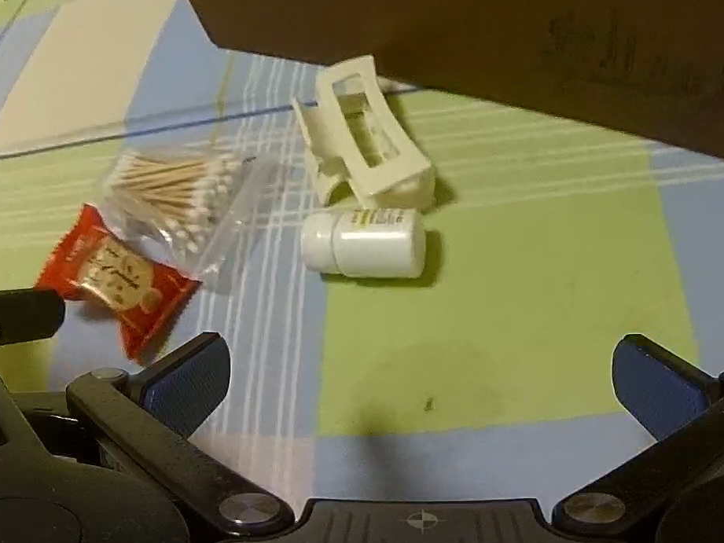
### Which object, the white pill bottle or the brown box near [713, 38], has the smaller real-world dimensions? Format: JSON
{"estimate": "white pill bottle"}

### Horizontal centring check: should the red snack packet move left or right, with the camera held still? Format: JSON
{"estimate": "right"}

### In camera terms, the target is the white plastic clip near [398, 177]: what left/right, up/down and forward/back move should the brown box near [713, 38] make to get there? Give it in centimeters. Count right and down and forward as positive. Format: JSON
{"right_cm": -11.9, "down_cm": 5.1, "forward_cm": 4.5}

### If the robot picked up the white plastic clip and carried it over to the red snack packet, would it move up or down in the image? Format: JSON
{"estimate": "down"}

